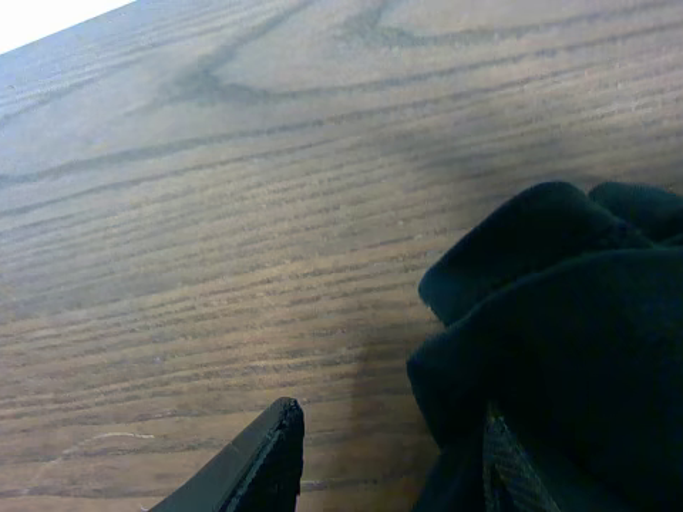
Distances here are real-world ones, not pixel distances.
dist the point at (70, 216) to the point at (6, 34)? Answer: 7.3 in
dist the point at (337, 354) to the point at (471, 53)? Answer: 4.9 in
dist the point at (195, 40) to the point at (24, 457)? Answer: 7.9 in
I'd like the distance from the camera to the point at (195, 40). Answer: 9.7 in
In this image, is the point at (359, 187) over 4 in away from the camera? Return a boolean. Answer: true
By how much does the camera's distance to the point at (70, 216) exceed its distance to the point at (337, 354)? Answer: 3.1 in
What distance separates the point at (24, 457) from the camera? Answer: 6.6 in
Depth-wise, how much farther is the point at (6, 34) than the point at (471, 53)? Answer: 5.7 in
